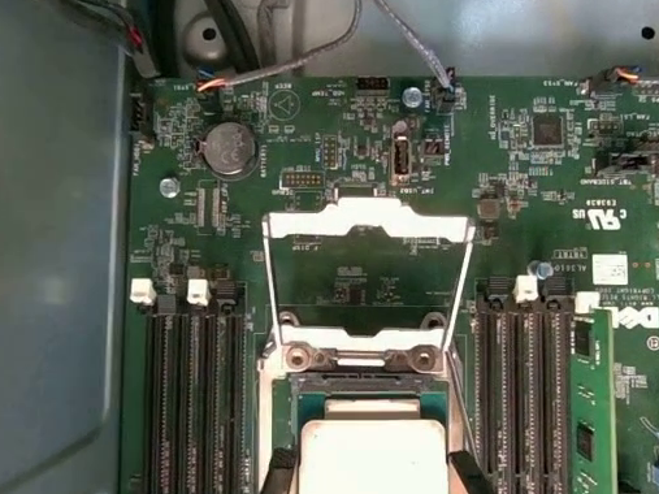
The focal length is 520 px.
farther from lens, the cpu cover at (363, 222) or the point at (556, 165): point at (556, 165)
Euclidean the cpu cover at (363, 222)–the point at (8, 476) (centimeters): 11.7
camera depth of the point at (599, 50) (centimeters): 21.3
